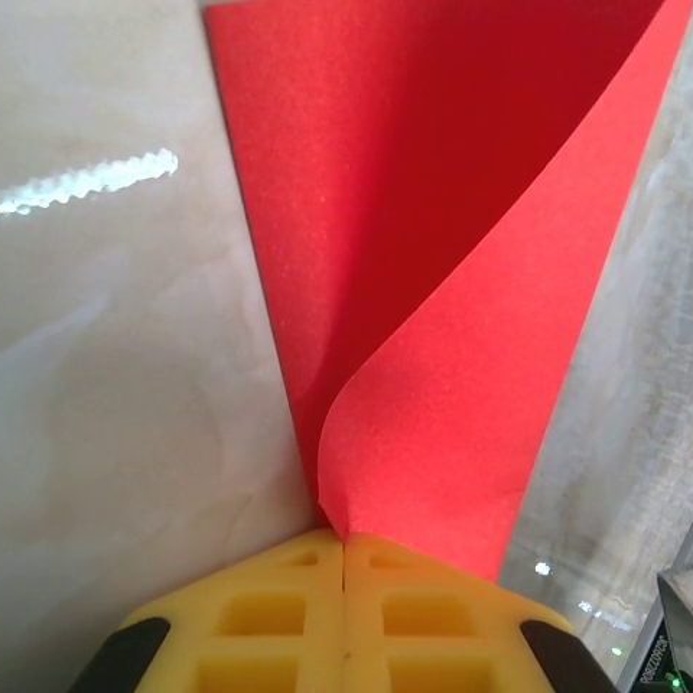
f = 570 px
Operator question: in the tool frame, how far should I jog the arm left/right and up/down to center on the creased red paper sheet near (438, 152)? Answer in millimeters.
Right: 13 millimeters, up: 62 millimeters.
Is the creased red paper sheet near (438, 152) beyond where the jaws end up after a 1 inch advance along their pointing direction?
No.
